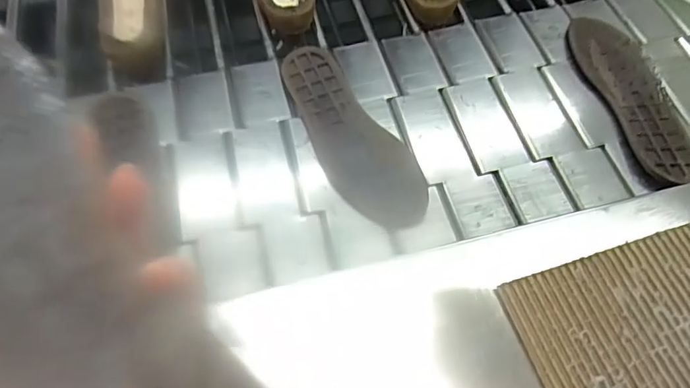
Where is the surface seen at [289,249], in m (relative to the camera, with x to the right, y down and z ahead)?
(-0.056, 0.056, 0.511)

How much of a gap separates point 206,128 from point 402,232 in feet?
0.823

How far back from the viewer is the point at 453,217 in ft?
1.695

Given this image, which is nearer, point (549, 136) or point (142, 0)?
point (549, 136)

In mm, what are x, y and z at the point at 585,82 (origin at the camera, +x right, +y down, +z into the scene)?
(286, -133, 608)

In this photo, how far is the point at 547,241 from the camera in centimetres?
45.5

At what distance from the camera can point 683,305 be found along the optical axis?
0.425 m

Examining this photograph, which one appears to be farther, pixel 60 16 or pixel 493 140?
pixel 60 16

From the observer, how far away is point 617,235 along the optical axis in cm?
45.6

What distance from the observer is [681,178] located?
20.51 inches

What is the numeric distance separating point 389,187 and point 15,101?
1.253 ft

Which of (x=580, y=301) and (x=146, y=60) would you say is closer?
(x=580, y=301)

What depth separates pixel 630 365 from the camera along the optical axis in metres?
0.401

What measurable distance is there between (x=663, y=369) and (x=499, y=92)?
338mm

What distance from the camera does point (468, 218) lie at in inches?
20.36

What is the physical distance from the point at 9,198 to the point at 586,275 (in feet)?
1.381

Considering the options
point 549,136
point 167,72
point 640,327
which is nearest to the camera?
point 640,327

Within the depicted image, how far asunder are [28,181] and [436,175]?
41.6cm

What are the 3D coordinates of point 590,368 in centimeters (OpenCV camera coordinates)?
(19.2, 13.6, 40.0)

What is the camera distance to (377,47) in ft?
2.124

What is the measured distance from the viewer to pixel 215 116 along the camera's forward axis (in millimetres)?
589

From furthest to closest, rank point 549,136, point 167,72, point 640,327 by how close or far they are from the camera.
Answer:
1. point 167,72
2. point 549,136
3. point 640,327

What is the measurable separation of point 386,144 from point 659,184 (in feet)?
0.936
